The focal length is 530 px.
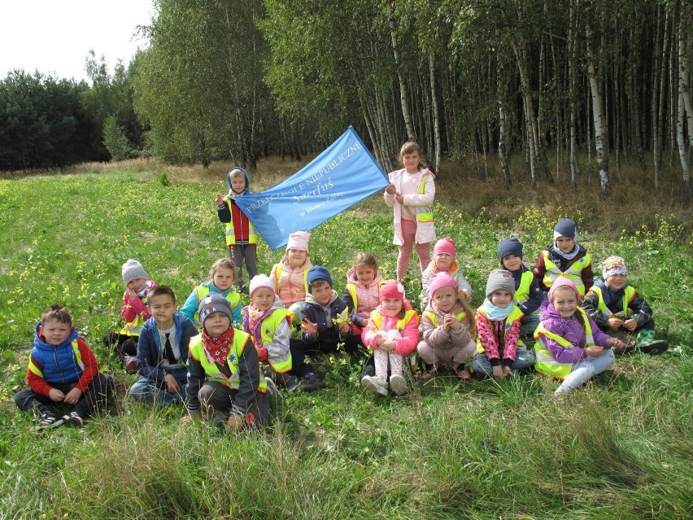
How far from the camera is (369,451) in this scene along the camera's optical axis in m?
3.87

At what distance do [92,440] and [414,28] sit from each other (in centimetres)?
1445

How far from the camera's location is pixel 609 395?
4.23 m

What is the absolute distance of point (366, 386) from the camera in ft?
15.8

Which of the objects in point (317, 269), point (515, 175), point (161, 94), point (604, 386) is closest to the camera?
point (604, 386)

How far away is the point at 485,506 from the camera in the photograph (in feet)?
10.4

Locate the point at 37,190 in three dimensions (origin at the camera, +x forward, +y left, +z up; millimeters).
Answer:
(26141, 15235, 3403)

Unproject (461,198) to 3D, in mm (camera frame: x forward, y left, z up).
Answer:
(14695, -3185, 1711)

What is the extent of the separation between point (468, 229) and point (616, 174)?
21.3 ft

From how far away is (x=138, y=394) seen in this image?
15.9ft

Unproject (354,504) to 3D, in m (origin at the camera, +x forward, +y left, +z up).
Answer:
(3.29, -0.05, -1.52)

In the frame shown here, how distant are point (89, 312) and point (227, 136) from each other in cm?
2517

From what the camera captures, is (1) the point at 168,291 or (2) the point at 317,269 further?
(2) the point at 317,269

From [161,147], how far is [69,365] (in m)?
37.7

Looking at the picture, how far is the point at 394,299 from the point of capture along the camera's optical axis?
519cm

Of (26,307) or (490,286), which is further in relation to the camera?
(26,307)

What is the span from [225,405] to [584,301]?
4067 millimetres

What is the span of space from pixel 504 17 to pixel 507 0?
1.78 ft

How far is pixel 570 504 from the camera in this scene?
3.08 meters

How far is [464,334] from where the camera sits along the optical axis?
5.07 m

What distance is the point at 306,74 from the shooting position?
17.9 meters

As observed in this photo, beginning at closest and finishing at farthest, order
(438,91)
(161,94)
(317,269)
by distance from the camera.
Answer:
1. (317,269)
2. (438,91)
3. (161,94)

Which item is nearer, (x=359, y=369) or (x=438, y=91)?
(x=359, y=369)
